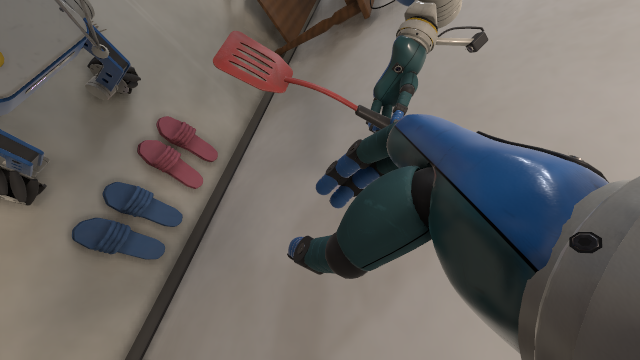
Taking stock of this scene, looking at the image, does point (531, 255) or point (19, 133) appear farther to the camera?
point (19, 133)

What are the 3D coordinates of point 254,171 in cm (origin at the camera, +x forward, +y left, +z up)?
(96.3, 26.5, 3.4)

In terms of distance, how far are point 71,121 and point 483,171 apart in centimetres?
103.3

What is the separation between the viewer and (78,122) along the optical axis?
723 mm

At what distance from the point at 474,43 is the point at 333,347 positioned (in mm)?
575

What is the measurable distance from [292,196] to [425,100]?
18.60 inches

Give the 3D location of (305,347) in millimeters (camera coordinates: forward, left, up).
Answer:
(475, 29, -334)

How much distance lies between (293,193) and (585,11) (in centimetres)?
82.6

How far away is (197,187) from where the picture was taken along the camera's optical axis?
97.3 cm

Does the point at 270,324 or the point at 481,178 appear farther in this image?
the point at 270,324

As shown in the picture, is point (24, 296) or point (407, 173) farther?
point (24, 296)

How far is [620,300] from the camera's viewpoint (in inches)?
1.27

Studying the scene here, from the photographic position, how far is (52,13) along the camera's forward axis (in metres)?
0.462

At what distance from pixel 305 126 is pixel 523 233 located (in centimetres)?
91.5

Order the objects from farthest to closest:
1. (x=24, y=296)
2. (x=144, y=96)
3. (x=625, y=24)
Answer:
(x=144, y=96), (x=24, y=296), (x=625, y=24)

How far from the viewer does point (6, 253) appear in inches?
23.43

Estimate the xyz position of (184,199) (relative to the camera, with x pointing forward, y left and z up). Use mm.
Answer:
(949, 539, -78)

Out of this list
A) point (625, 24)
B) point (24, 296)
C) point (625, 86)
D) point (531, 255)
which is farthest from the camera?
point (24, 296)

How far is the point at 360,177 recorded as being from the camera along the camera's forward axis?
18.7cm

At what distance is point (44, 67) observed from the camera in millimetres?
449

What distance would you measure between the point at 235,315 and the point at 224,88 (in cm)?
98.1

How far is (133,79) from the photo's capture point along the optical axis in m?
0.763

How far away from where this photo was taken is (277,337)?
1.705 feet
